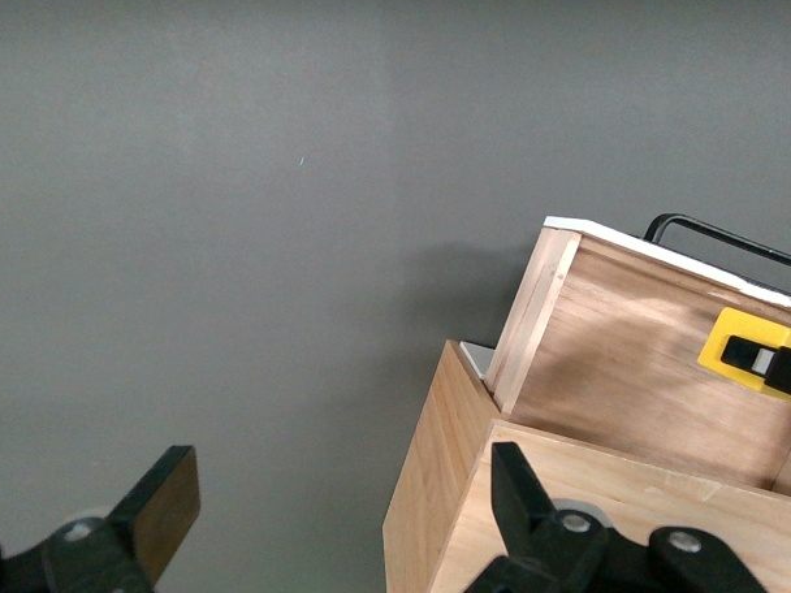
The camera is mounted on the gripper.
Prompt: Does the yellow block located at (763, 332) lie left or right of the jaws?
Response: right

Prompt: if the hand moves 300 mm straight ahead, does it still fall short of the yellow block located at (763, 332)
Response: no

